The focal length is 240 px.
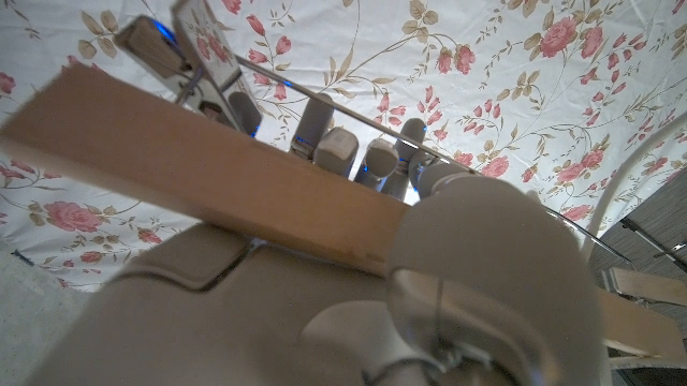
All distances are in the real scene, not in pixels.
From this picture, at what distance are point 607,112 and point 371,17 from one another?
501 millimetres

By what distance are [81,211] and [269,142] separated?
1.238 feet

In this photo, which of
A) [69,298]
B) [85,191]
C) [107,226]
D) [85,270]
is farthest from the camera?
[69,298]

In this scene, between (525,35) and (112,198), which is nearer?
(525,35)

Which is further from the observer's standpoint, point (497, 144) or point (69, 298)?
point (69, 298)

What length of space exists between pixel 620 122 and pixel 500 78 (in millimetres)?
331

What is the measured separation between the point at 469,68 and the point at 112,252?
765mm

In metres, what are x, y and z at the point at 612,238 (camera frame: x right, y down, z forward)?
(1.579, 0.205, 1.427)

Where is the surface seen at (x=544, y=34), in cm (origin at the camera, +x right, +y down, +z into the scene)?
(29.0, -22.7, 35.2)

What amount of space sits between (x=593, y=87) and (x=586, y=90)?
11 millimetres

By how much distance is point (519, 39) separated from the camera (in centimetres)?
35.0

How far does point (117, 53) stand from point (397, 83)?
0.37m

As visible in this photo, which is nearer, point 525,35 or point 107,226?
point 525,35

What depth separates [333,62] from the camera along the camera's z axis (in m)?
0.33

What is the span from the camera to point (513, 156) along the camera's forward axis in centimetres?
49.6

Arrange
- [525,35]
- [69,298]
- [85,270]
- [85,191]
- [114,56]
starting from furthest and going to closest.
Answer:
1. [69,298]
2. [85,270]
3. [85,191]
4. [525,35]
5. [114,56]

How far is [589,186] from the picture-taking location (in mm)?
604

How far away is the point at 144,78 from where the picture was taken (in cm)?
31.6

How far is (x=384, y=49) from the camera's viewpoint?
13.11 inches

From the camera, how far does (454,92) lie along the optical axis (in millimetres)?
388

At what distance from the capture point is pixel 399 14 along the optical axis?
0.31 m

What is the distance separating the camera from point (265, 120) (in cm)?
37.4

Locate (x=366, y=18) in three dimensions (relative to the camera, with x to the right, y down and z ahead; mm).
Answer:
(24, -216, 306)
